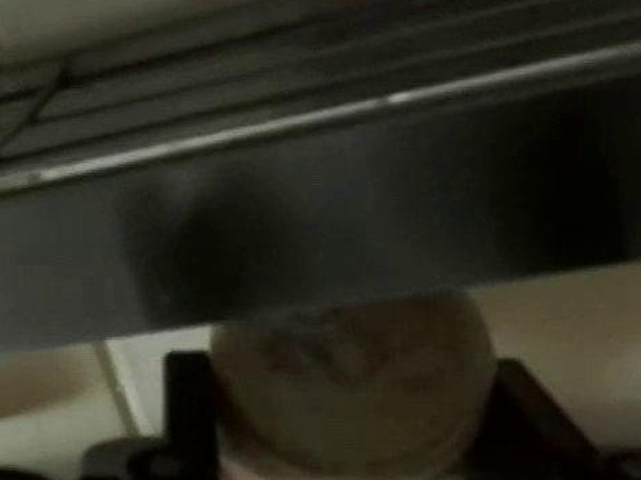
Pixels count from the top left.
- Tell me which of the spice jar near (346,448) and the spot at (276,4) is more distant from the lens.
= spot at (276,4)
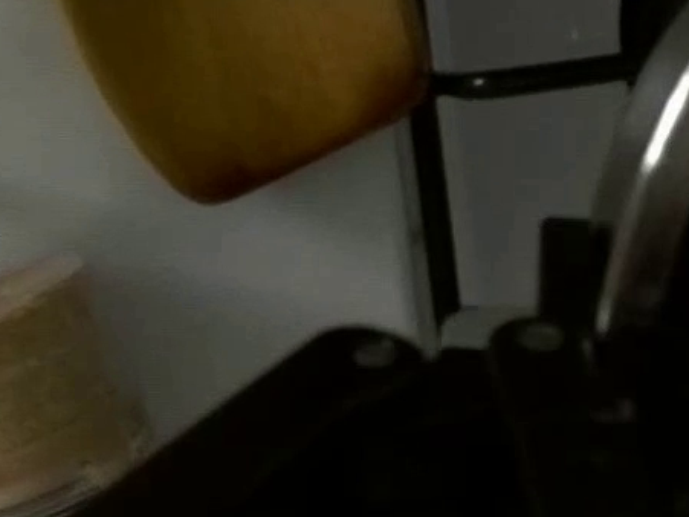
- Tell me which of the spot at (419,101) and the spot at (622,305) is more distant from the lens.
= spot at (419,101)
